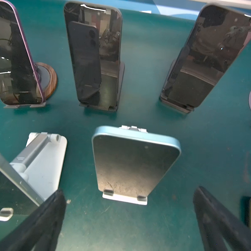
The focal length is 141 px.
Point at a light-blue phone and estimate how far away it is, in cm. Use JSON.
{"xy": [133, 161], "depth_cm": 12.8}
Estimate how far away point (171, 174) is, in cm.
24.6
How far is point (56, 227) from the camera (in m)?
0.088
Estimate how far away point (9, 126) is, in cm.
26.3
